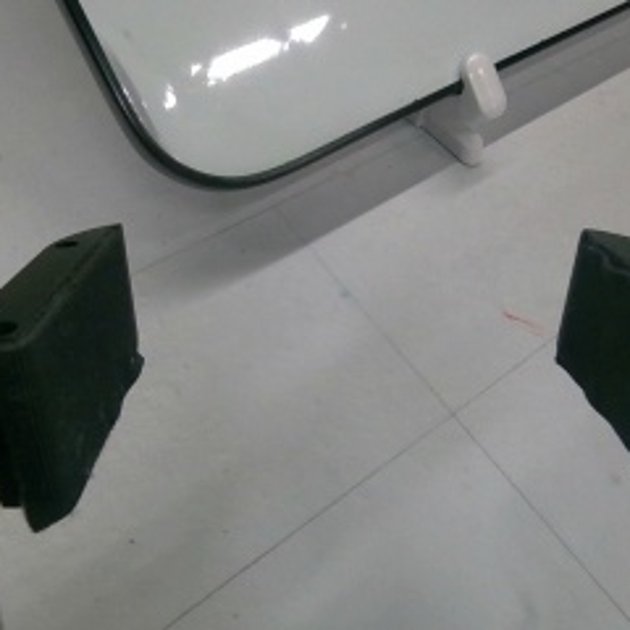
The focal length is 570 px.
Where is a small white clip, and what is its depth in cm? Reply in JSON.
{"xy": [455, 119], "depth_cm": 20.8}
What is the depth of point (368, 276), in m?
0.19
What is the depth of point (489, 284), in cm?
19.1
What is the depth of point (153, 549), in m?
0.14
